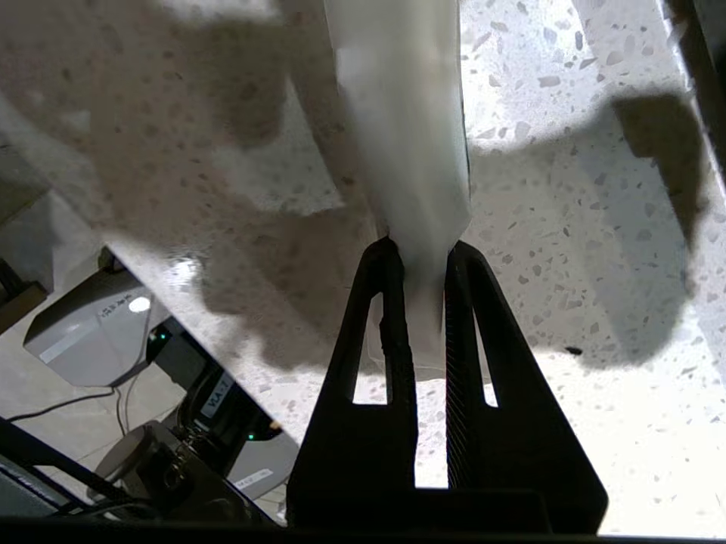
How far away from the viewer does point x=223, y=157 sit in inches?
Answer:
5.7 inches
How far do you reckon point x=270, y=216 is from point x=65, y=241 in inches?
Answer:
45.7 inches
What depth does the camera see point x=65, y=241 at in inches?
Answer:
44.2 inches
